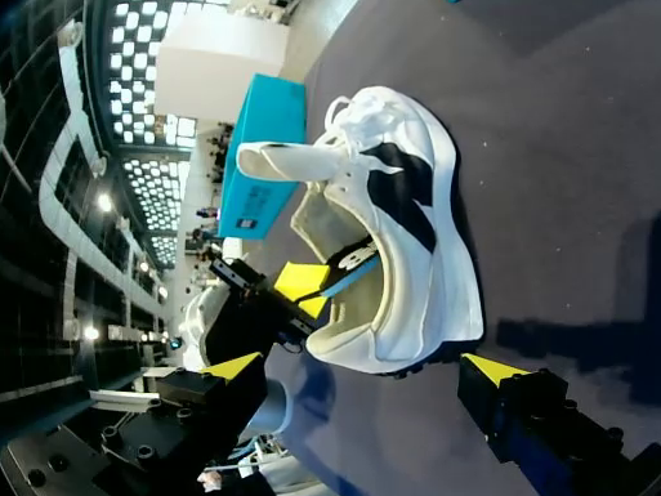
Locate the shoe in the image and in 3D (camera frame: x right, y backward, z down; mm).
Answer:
[429, 220], at (73, -191, -21)

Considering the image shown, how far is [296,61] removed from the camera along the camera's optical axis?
388.1 centimetres

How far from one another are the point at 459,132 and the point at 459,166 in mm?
35

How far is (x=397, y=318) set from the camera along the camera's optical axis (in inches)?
6.19

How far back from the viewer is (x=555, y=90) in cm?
12.1

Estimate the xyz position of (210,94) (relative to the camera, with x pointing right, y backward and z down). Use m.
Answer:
(-2.718, -4.850, -3.344)

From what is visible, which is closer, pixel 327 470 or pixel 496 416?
pixel 496 416

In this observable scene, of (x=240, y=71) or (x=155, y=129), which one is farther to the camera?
(x=155, y=129)

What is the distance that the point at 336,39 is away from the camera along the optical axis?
484 millimetres

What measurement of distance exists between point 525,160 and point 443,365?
0.184 m

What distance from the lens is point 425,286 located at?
165 millimetres

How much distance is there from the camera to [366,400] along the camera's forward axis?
0.305 meters

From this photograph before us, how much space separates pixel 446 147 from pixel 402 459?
1.098 ft

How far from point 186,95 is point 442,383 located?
657.9cm

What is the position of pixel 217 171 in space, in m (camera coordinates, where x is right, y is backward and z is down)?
(-3.242, -7.006, -2.145)

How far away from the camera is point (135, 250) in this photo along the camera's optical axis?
6.459 m

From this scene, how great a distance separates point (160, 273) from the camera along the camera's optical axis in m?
6.857

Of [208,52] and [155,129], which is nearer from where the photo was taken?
[208,52]
